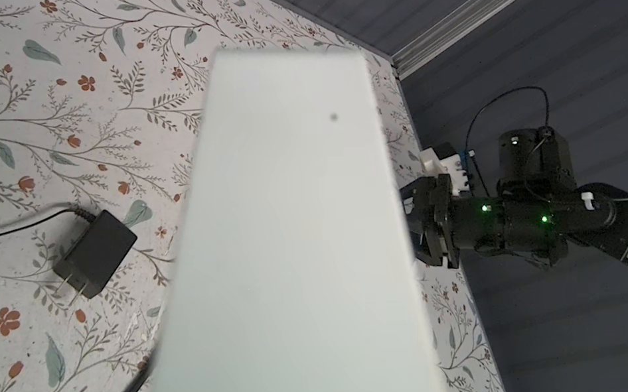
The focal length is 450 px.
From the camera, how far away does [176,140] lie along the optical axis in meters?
0.446

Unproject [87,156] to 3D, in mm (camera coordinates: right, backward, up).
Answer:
(-197, -371, 33)

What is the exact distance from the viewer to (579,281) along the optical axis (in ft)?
2.397

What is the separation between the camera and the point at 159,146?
42.8 centimetres

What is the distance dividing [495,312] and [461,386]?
209 millimetres

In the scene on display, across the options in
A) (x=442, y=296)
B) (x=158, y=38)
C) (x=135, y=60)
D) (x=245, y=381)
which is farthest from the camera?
(x=442, y=296)

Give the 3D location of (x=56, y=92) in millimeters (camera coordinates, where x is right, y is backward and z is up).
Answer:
(-228, -369, 86)

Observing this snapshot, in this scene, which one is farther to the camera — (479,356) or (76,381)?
(479,356)

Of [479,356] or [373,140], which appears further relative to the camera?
[479,356]

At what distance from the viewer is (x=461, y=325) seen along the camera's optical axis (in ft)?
2.306

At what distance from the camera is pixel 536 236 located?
1.679 ft

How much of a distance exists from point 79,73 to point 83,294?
189mm

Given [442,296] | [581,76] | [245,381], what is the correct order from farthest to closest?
[581,76], [442,296], [245,381]

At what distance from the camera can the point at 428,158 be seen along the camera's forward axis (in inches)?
24.02

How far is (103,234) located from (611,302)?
27.45 inches

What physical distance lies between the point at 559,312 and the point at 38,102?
0.758 m

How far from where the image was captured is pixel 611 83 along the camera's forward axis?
28.05 inches

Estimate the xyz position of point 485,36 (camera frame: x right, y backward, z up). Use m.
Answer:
(0.329, -0.859, 0.292)

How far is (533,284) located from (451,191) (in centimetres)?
31.3

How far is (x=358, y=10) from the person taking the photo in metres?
0.810

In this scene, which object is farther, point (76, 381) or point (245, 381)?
point (76, 381)

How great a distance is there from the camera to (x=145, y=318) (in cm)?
36.3

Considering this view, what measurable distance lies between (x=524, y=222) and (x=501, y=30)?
1.542ft
